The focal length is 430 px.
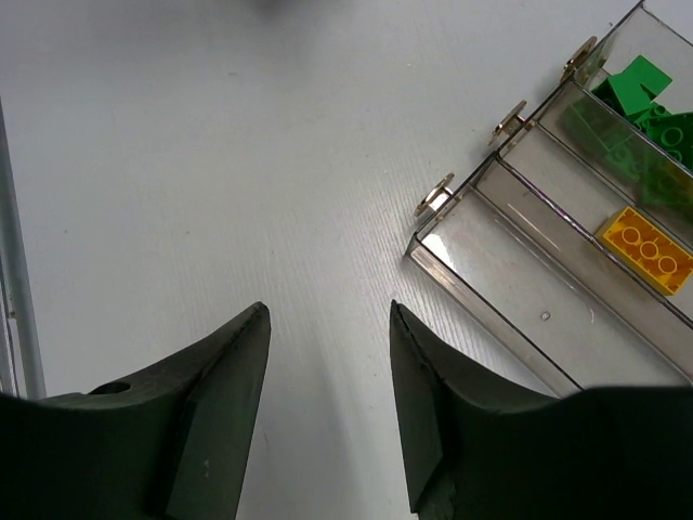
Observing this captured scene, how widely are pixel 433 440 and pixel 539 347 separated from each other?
0.900 feet

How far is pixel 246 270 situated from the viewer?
13.23 inches

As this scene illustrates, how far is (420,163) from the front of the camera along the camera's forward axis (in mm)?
347

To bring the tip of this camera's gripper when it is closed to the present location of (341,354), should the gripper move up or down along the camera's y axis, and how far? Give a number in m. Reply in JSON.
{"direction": "down", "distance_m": 0.050}

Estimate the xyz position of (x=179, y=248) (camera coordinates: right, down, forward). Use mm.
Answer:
(-135, -14, 341)

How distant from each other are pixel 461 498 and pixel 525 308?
0.921 feet

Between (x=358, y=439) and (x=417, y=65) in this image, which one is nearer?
(x=358, y=439)

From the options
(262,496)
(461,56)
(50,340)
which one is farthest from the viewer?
(461,56)

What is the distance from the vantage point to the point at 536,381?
314 mm

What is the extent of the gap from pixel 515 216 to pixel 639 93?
0.378 feet

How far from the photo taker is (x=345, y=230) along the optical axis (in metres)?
0.339

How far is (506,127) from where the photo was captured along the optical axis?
30.6cm

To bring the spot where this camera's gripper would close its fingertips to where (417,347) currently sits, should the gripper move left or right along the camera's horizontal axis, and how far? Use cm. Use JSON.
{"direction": "right", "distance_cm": 2.4}

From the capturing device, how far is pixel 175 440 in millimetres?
70

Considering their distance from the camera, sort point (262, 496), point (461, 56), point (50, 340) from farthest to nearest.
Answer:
1. point (461, 56)
2. point (50, 340)
3. point (262, 496)

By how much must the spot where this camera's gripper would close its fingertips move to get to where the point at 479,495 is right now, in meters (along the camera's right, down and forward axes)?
(0.026, 0.017, -0.088)

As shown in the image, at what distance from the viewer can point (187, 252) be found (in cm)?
34.0

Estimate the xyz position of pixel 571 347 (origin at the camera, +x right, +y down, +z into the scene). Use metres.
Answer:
(0.169, 0.061, 0.318)

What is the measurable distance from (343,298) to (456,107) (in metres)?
0.186

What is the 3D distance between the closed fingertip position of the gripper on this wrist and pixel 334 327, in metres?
0.179

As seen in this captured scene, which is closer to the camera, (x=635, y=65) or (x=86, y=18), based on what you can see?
(x=635, y=65)

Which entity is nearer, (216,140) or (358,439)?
(358,439)

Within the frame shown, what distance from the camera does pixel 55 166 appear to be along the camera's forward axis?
1.174ft

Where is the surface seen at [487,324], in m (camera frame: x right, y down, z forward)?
(0.107, 0.044, 0.323)

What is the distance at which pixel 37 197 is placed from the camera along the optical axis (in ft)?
1.159

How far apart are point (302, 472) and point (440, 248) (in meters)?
0.197

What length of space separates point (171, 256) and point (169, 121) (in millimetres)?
118
